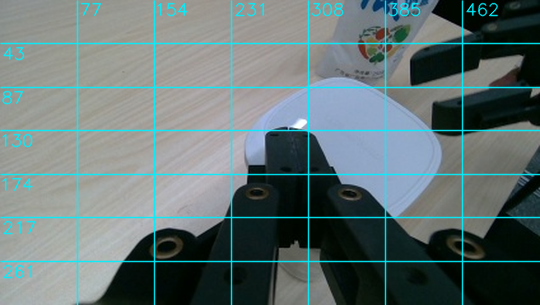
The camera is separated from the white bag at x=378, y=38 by two hundred sixty-six millimetres.
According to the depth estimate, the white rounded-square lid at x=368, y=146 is one hundred thirteen millimetres from the camera.
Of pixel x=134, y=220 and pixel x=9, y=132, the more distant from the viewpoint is pixel x=9, y=132.
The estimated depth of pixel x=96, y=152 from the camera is two hundred forty-three millimetres.
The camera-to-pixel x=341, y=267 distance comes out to seventy-two millimetres.
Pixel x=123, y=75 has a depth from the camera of three hundred three millimetres.
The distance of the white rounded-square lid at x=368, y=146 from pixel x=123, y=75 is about two hundred ninety millimetres.
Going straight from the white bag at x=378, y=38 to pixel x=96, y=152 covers two hundred eighty-three millimetres.
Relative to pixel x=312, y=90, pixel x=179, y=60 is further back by one hundred eighty-eight millimetres.
